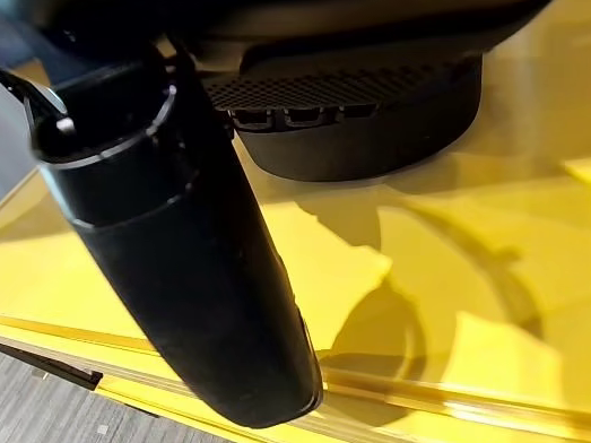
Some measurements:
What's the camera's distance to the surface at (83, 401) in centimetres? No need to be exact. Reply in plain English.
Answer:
The surface at (83, 401) is at a depth of 101 centimeters.
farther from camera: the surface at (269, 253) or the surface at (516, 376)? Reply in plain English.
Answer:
Looking at the surface at (269, 253) and the surface at (516, 376), the one further back is the surface at (516, 376).
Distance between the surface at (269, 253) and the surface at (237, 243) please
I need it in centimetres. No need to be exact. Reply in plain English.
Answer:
As the crow flies, the surface at (269, 253) to the surface at (237, 243) is 1 centimeter.
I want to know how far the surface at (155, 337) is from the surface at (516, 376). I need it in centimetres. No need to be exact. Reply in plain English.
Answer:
Between the surface at (155, 337) and the surface at (516, 376), the distance is 11 centimeters.
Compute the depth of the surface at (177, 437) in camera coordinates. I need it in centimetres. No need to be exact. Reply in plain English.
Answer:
Looking through the camera, the surface at (177, 437) is about 81 centimeters away.
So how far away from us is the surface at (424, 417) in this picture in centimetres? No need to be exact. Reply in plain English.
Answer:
The camera's distance to the surface at (424, 417) comes out to 12 centimeters.
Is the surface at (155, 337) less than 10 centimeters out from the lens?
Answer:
yes
